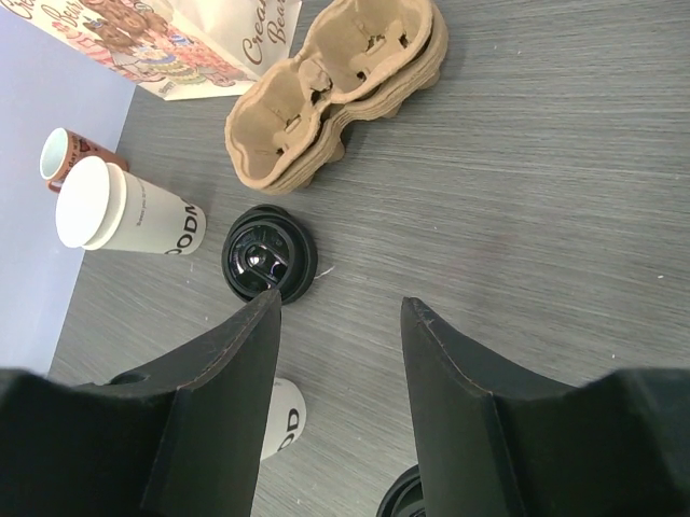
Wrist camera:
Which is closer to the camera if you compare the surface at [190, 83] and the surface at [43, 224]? surface at [190, 83]
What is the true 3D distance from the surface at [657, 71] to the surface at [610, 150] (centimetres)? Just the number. 5.9
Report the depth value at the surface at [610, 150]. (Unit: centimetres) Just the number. 29.1
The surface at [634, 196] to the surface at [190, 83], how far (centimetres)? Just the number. 47.7
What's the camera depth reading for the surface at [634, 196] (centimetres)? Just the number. 27.9
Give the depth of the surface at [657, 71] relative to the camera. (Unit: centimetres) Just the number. 28.4
